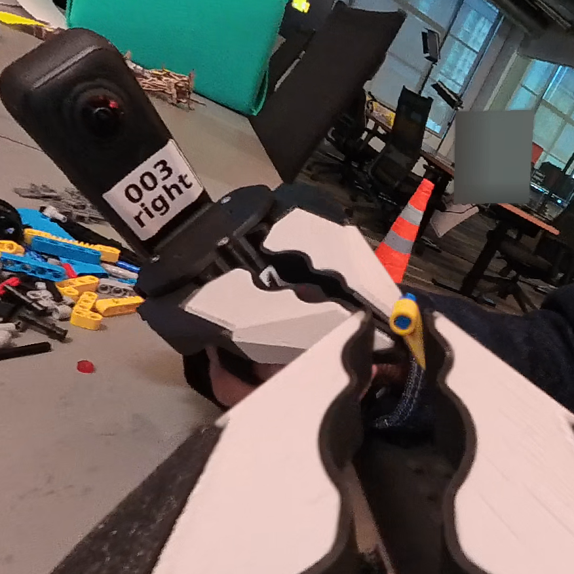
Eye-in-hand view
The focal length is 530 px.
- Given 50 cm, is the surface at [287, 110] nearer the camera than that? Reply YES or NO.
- NO
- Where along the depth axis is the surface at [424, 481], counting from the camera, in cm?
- about 28.8 cm
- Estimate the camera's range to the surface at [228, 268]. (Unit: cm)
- about 24.0 cm
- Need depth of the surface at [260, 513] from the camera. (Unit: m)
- about 0.075 m
